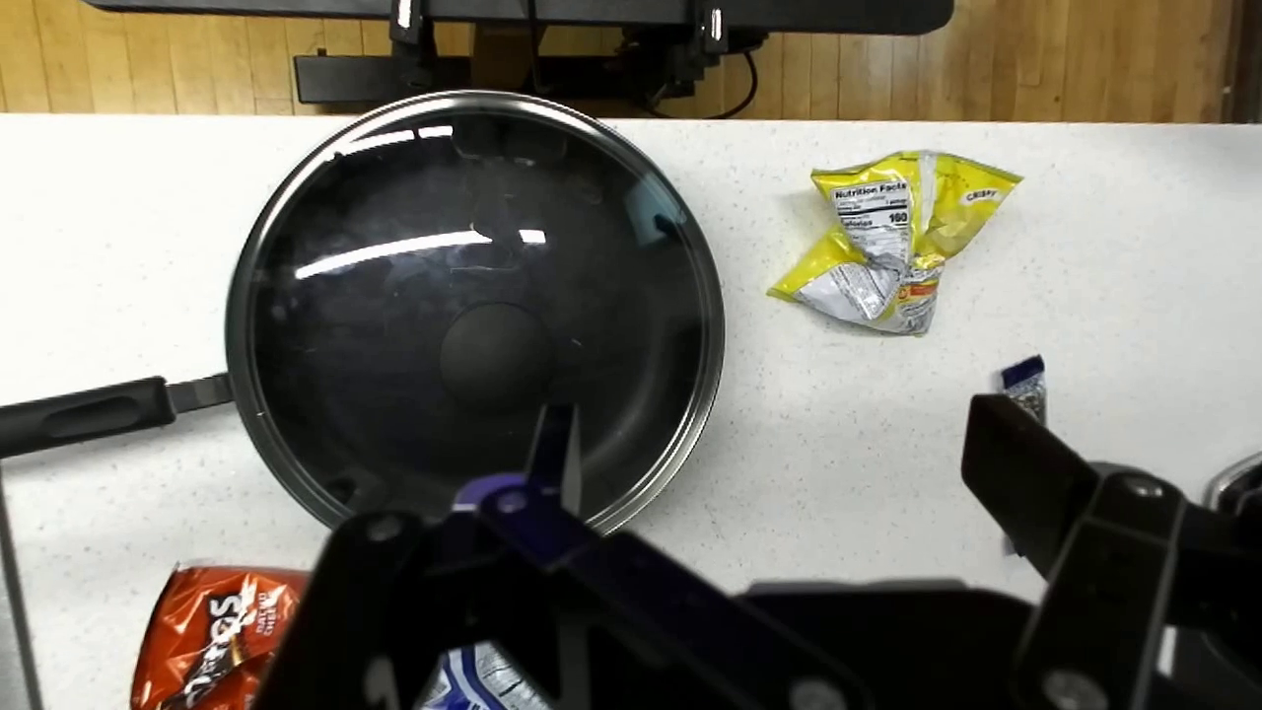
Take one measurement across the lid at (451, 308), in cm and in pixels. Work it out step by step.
Physical span ~ 27.5 cm
Edges: (230, 304), (721, 313)
Apparent span = sqrt((721 - 230)**2 + (313 - 304)**2) = 491 px
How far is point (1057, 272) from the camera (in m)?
0.570
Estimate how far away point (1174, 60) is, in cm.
158.4
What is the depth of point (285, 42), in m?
1.190
